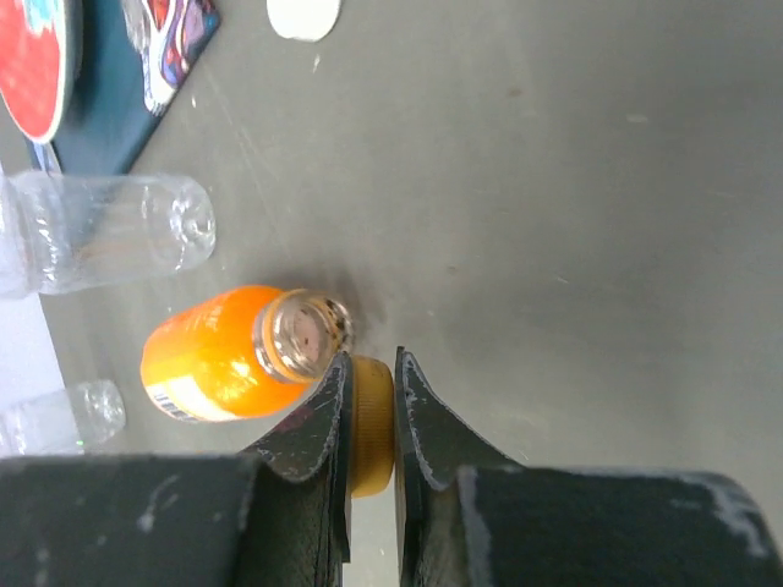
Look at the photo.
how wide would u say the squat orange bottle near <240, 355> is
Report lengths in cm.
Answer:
5.8
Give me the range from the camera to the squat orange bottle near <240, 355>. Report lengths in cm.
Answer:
20.1
